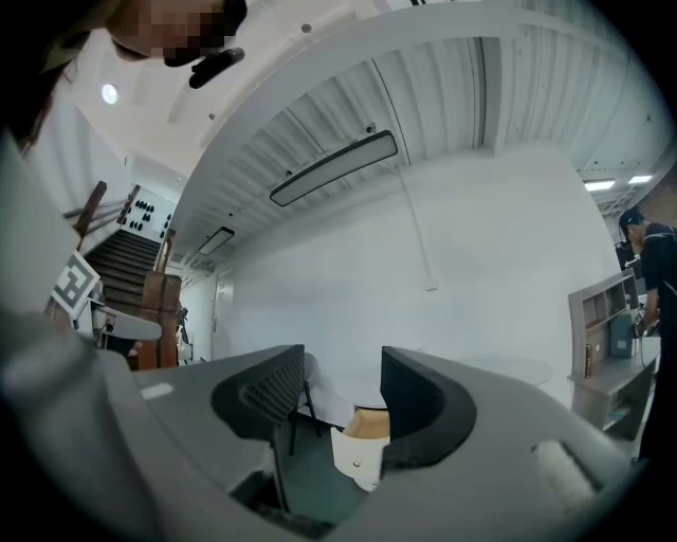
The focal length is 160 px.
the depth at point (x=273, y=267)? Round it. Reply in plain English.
From where the picture was taken, point (x=273, y=267) is about 198 centimeters away.
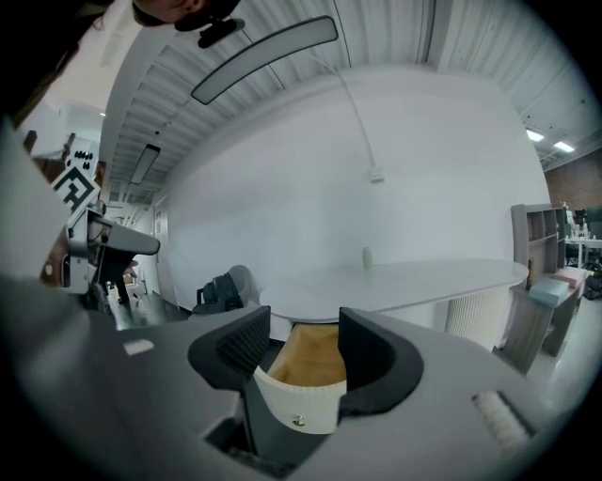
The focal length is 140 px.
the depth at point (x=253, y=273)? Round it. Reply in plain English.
From where the picture was taken, point (x=253, y=273) is about 114 centimeters away.
